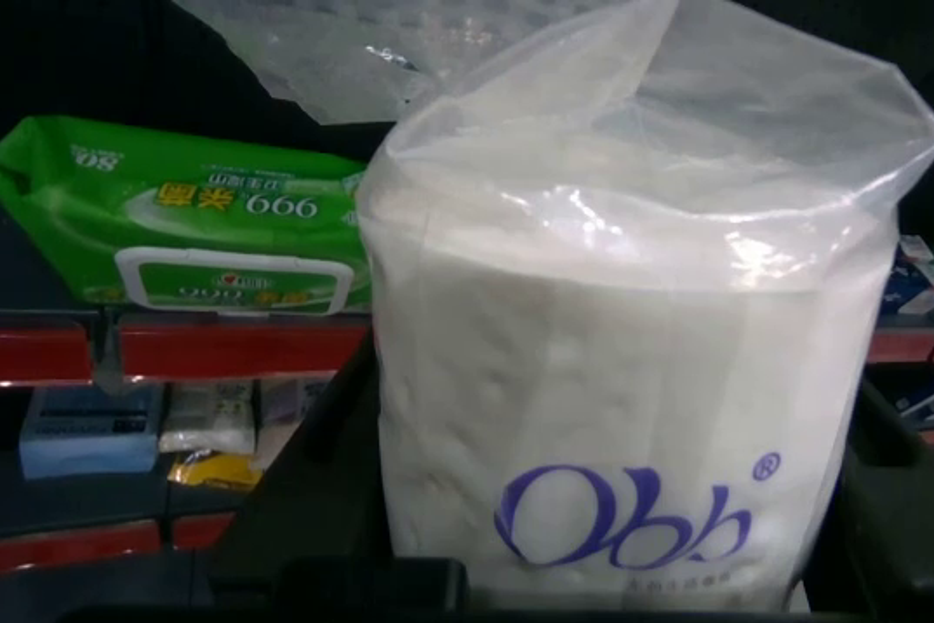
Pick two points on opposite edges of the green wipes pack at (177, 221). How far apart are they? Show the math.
Physical size ≈ 9.9 cm
Edge pixels: (165, 309), (190, 137)
Size in pixels = √((190 − 165)² + (309 − 137)²) = 174 px
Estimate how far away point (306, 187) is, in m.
0.323
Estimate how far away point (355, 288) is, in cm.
35.0
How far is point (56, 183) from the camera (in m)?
0.266
